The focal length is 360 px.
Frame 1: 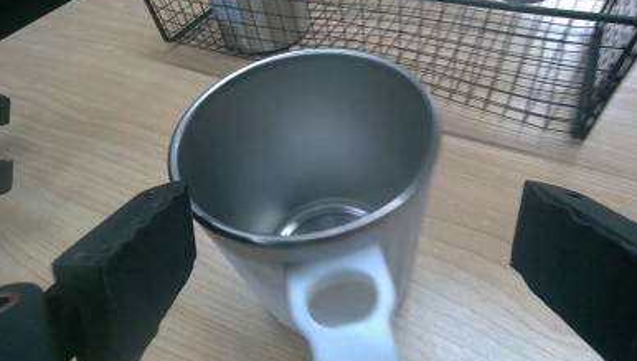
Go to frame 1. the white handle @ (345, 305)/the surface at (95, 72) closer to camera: the white handle @ (345, 305)
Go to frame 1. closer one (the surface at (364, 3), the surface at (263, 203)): the surface at (263, 203)
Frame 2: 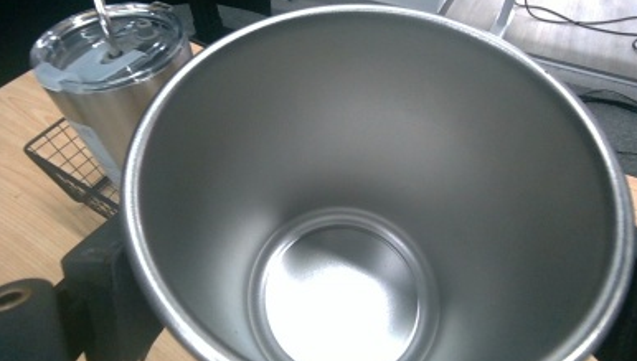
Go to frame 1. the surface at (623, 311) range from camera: 6.3 cm
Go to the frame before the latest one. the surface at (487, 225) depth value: 19.5 cm
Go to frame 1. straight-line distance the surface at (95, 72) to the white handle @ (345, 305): 37.5 cm
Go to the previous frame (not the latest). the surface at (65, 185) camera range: 26.3 cm
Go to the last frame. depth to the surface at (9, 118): 42.5 cm
